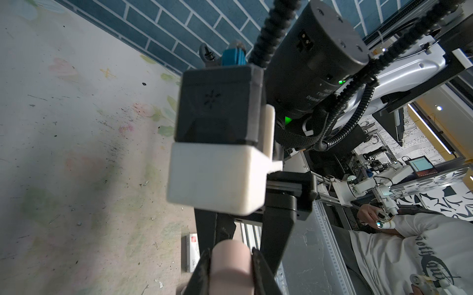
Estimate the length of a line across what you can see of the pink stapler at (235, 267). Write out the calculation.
Real size ~ 1.9 cm
Edge pixels: (210, 267), (252, 267)
Apparent size = 252 - 210 = 42 px
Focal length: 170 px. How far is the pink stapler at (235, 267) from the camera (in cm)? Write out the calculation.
Depth = focal length * real size / apparent size = 170 * 1.9 / 42 = 7.7 cm
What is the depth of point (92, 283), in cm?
20.0
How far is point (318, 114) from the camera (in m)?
0.133
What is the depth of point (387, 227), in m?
0.979
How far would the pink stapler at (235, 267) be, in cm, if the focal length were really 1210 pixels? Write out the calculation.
Depth = focal length * real size / apparent size = 1210 * 1.9 / 42 = 54.7 cm
